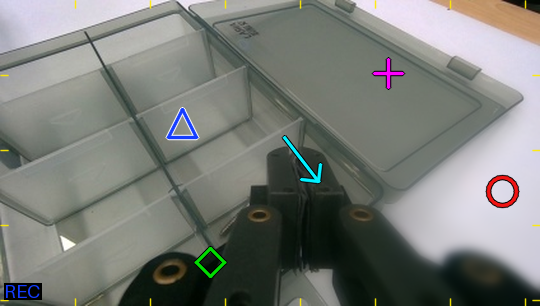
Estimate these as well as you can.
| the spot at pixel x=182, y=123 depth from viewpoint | 6 in. |
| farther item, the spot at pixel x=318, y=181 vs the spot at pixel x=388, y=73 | The spot at pixel x=388, y=73. |
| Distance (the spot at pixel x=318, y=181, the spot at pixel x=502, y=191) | 5 in. |
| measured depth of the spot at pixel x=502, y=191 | 6 in. |
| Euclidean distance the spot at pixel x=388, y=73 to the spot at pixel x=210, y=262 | 8 in. |
